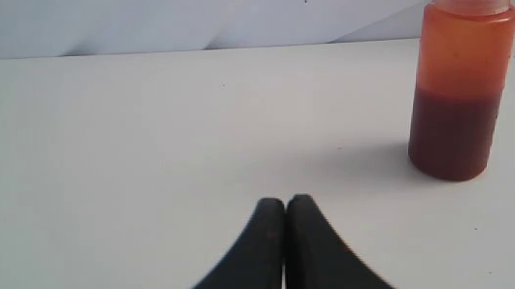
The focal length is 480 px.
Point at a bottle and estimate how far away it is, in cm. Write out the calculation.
Pixel: (470, 17)
Endpoints: (421, 43), (507, 62)
Size in the image = sqrt((507 - 421)**2 + (62 - 43)**2) = 88 px
Physical size ~ 6.8 cm
Depth = focal length * physical size / size in the image = 480 * 6.8 / 88 = 37.1 cm
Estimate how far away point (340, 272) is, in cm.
8.2
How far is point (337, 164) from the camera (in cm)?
45.8
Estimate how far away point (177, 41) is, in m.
0.699
